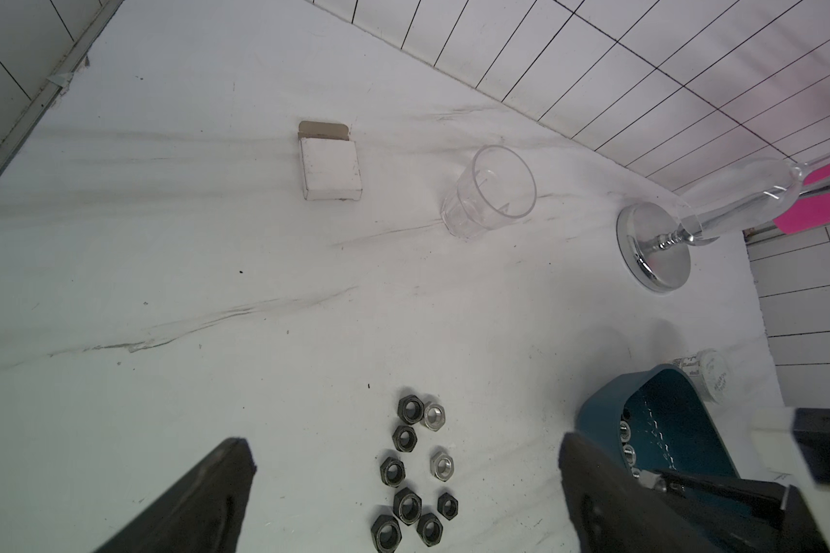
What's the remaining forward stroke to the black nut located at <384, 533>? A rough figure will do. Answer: ~4 in
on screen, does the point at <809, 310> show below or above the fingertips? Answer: above
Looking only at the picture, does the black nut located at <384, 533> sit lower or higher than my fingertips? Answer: lower
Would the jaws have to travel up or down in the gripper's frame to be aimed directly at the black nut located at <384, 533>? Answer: down
